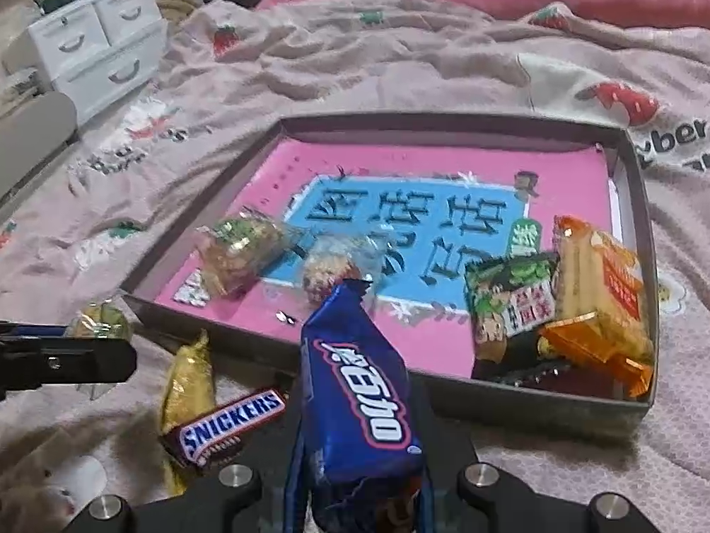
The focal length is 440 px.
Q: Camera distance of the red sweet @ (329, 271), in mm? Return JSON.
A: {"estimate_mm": 217}
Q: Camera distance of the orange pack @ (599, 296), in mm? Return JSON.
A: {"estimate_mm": 152}
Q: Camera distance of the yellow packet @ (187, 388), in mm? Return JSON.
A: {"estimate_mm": 203}
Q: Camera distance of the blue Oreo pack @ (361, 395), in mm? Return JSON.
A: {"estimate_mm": 91}
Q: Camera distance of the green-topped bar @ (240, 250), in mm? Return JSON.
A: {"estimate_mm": 262}
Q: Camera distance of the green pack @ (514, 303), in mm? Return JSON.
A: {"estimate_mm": 185}
